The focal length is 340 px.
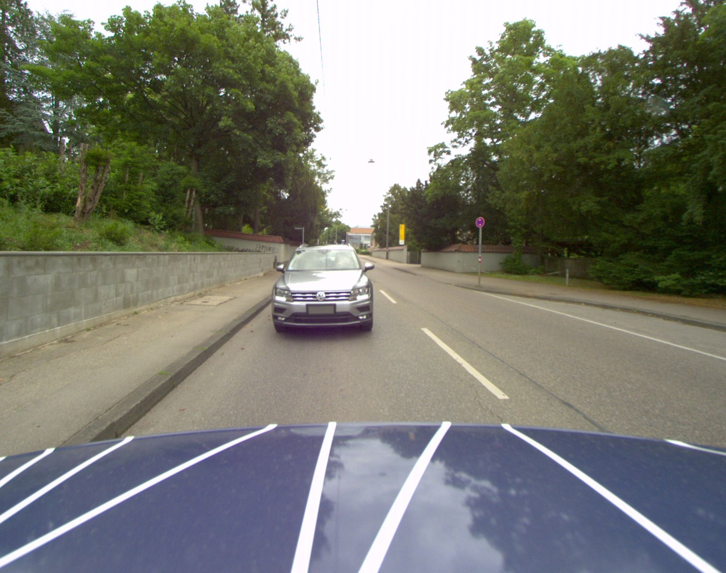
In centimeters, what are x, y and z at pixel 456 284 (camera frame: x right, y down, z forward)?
(450, -17, 1739)

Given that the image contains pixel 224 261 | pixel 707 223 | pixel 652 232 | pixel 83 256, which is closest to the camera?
pixel 83 256

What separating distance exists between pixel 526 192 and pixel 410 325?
1110 centimetres

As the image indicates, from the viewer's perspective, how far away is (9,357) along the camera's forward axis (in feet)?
12.4

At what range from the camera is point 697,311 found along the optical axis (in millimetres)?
10622

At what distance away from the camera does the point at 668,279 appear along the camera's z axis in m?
13.0

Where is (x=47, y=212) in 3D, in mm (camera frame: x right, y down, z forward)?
(-8732, -2013, 8404)

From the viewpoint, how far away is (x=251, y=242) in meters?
23.2

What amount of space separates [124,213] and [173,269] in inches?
161

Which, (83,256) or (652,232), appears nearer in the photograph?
(83,256)

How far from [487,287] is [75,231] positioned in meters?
15.2

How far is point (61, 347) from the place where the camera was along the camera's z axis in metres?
4.56

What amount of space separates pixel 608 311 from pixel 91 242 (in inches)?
548

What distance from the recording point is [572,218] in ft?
55.2

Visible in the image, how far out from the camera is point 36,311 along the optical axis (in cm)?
411

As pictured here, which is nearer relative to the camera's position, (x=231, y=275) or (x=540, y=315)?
(x=540, y=315)

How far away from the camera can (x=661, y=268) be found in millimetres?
13738

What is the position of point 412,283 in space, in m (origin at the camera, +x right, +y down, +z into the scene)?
(2.27, -0.20, 16.83)

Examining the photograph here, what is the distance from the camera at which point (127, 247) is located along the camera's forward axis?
820 centimetres

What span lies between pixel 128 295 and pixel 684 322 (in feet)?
40.7

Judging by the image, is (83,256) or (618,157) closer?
(83,256)

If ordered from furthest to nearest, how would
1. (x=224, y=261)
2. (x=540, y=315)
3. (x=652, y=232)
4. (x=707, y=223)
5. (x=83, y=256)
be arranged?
(x=652, y=232), (x=707, y=223), (x=224, y=261), (x=540, y=315), (x=83, y=256)

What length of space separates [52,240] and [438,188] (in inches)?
903
